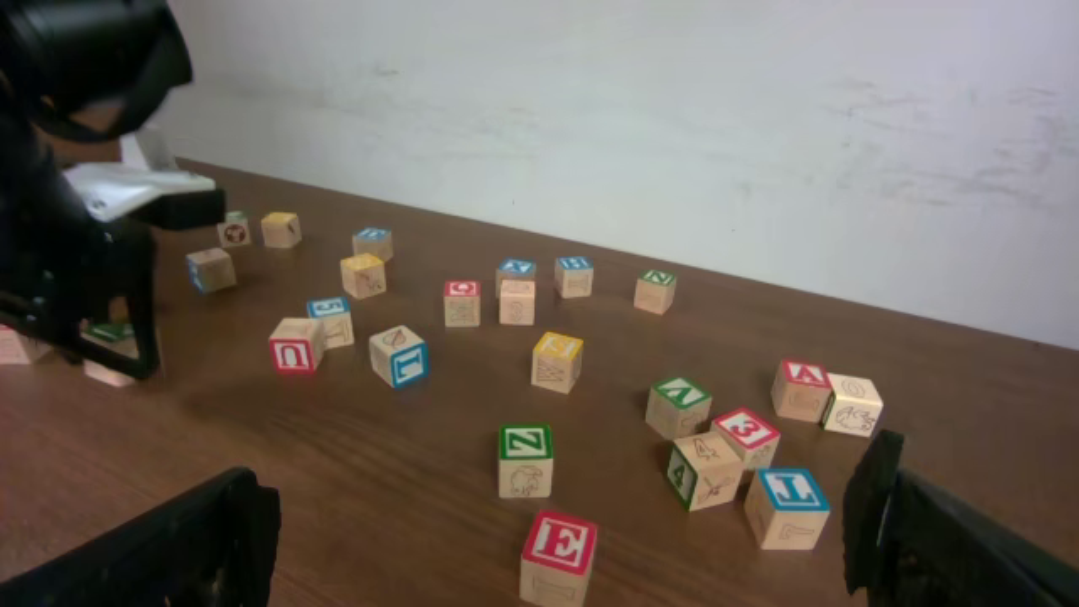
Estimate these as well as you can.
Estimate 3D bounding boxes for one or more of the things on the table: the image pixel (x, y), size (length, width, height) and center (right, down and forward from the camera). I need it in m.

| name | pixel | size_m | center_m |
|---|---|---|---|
| wooden alphabet block | [525, 452] | [0.030, 0.025, 0.031] | [-0.009, 0.095, 0.323] |

